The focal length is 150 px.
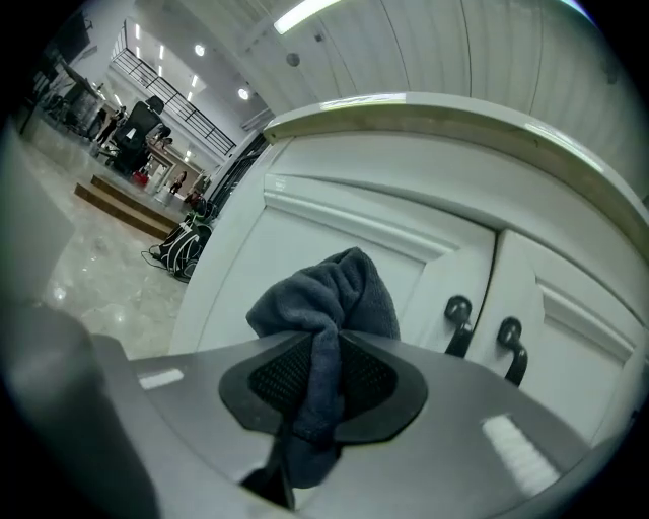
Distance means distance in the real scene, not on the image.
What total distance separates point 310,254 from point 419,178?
0.114 meters

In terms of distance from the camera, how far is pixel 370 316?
9.8 cm

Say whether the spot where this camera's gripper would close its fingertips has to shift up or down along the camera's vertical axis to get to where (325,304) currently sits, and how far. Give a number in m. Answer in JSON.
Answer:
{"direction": "up", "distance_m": 0.020}

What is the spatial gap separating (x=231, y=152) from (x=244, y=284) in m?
7.237

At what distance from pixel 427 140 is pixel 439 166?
42mm

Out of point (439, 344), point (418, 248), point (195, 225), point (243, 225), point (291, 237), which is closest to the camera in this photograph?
point (439, 344)

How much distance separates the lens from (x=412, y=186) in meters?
0.110

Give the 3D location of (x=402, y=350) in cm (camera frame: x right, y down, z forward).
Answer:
(3.9, 5.0, 6.8)

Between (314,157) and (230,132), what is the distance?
7.176 meters

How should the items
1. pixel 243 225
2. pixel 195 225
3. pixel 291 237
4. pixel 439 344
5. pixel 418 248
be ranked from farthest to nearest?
pixel 195 225 > pixel 243 225 > pixel 291 237 > pixel 418 248 > pixel 439 344

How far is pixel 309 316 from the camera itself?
0.097 meters

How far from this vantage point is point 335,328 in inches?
3.79

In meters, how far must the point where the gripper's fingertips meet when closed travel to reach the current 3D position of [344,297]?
0.031

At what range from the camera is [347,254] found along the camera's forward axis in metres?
0.110

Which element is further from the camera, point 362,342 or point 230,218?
point 230,218

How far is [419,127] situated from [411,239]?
131 mm

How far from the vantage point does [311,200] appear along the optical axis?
14.8 centimetres

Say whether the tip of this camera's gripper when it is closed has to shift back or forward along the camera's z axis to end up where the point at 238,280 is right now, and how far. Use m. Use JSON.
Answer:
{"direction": "forward", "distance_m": 0.052}

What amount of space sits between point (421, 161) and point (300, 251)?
0.458ft

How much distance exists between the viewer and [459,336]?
64 millimetres

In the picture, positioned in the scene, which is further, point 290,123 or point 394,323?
point 290,123

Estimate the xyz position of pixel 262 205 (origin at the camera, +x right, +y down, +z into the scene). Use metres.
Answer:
(-0.084, -0.065, 0.183)

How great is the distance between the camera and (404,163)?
11.9 centimetres

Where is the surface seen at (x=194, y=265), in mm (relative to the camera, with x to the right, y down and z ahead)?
(-936, 66, 874)

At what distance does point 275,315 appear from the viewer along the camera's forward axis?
0.101m

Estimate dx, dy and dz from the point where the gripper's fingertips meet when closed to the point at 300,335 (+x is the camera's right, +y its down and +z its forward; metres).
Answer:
(-0.010, -0.001, -0.014)
